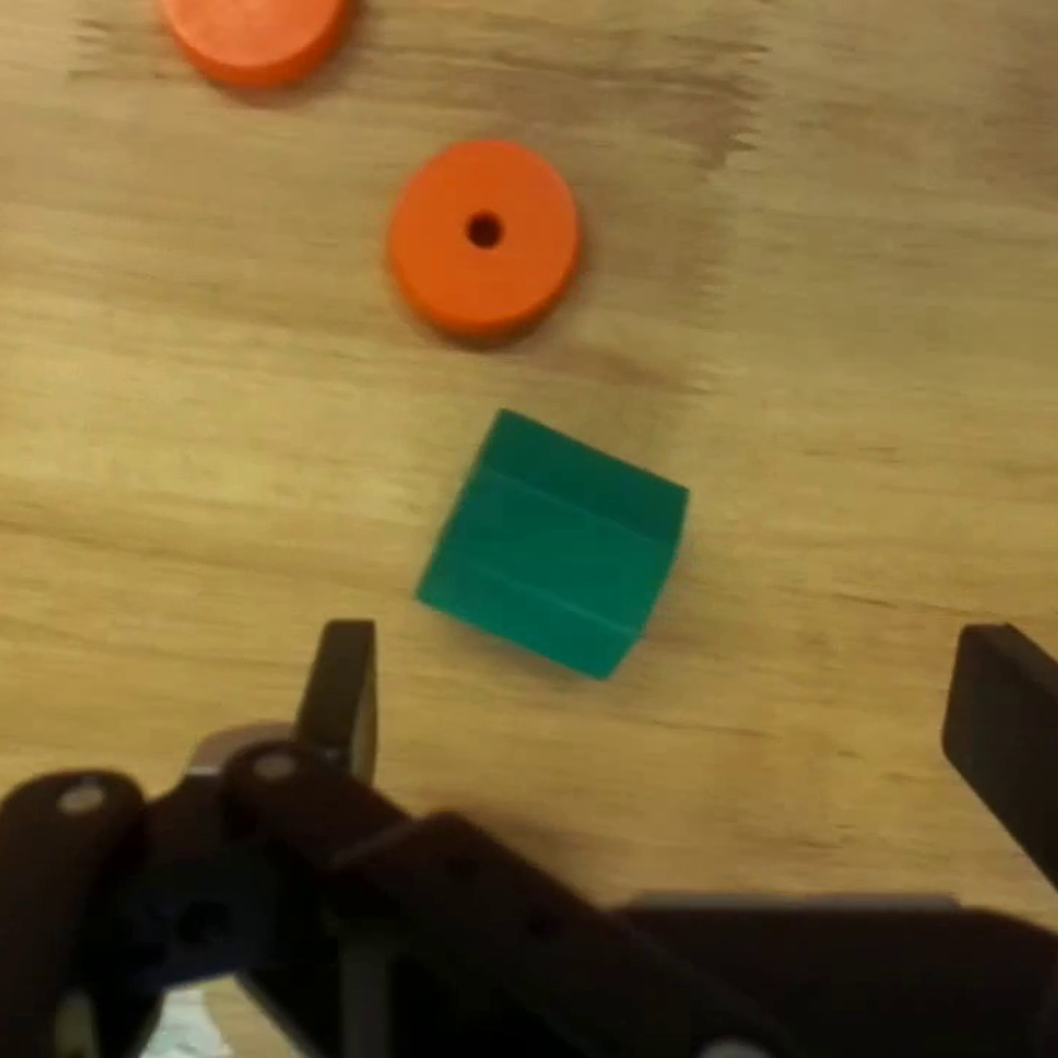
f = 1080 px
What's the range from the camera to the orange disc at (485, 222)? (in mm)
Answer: 208 millimetres
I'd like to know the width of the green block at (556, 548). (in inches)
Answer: 1.5 inches
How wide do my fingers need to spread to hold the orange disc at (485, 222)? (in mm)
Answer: 37 millimetres
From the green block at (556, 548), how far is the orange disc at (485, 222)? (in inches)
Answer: 2.7 inches
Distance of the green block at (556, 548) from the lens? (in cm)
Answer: 18.5 centimetres
